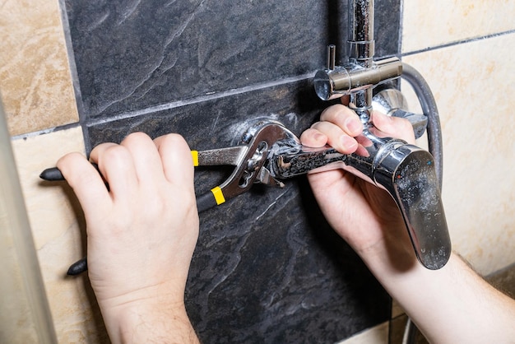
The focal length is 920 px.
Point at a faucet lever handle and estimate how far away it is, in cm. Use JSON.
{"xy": [417, 202], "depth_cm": 68.8}
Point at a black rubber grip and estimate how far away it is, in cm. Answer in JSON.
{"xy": [201, 208], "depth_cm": 69.3}
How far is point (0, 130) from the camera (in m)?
0.471
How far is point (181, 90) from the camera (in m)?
0.698
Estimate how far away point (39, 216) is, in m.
0.675
